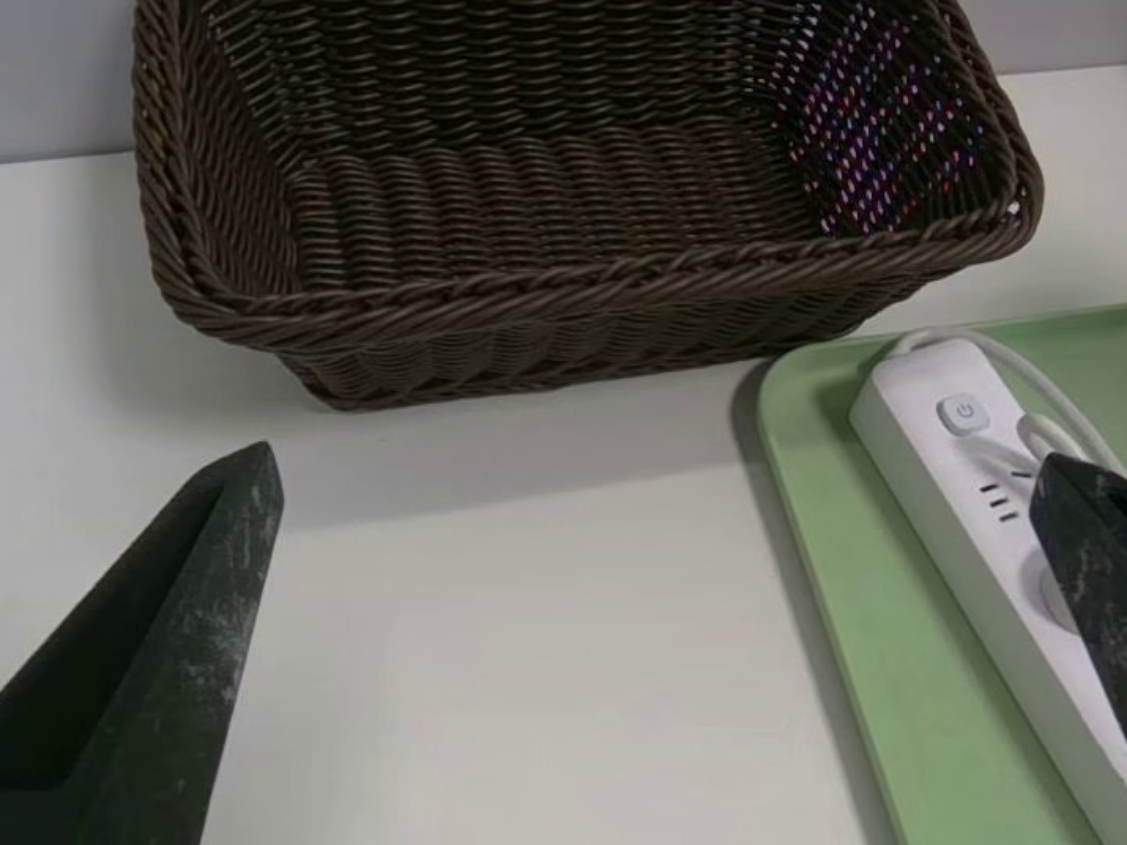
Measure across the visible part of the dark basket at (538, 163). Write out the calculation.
True span ≈ 29.9 cm
Opposite edges: (139, 172), (1037, 172)
Apparent span = 1037 − 139 = 898 px
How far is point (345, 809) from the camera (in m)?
0.328
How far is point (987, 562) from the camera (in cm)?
35.0
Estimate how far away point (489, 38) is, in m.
0.430
